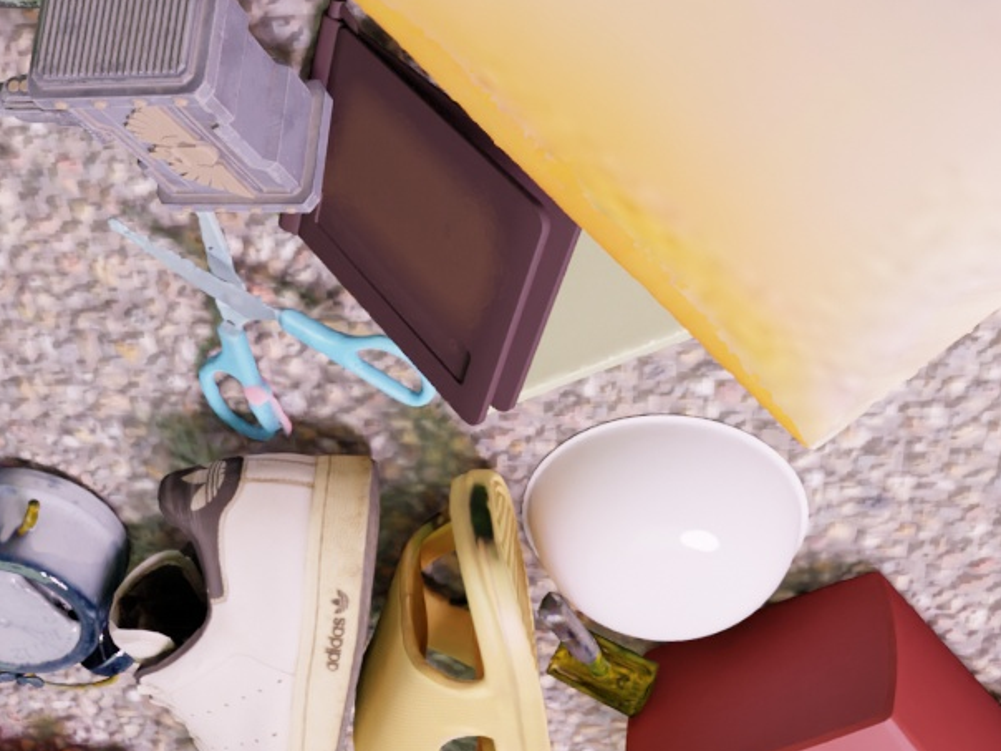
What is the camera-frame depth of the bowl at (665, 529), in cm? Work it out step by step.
Edges: (525, 527), (808, 527)
Physical size parallel to the image plane ≈ 11.0 cm
Apparent size = 808 − 525 = 283 px
Focal length ≈ 1520 px
Depth = focal length × physical size ÷ apparent size = 1520 × 11.0 ÷ 283 = 59.1 cm
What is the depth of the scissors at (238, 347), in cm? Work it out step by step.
Edges: (110, 219), (436, 396)
Physical size parallel to the image plane ≈ 13.4 cm
Apparent size = √((436 − 110)² + (396 − 219)²) = 371 px
Depth = focal length × physical size ÷ apparent size = 1520 × 13.4 ÷ 371 = 54.9 cm
